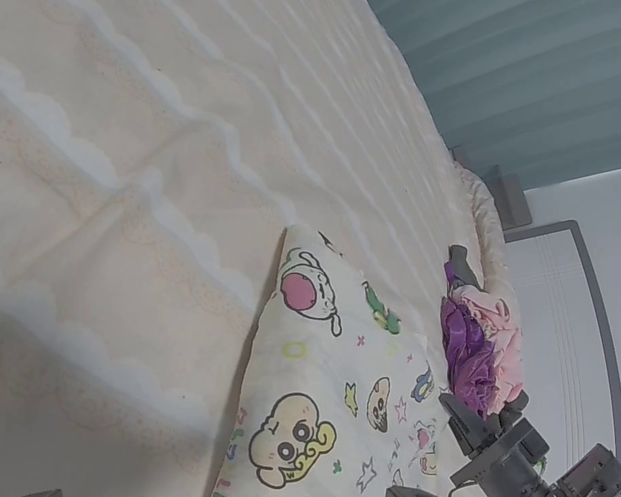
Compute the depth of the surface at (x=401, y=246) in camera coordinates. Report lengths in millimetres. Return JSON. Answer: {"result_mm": 477}
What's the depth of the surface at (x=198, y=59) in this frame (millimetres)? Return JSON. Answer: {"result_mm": 226}
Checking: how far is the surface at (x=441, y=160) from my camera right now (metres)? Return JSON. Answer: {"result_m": 1.05}
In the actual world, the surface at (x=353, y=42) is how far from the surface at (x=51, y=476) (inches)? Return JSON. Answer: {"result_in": 29}
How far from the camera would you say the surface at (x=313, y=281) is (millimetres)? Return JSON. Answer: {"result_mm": 200}
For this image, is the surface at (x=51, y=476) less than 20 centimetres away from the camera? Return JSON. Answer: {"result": true}
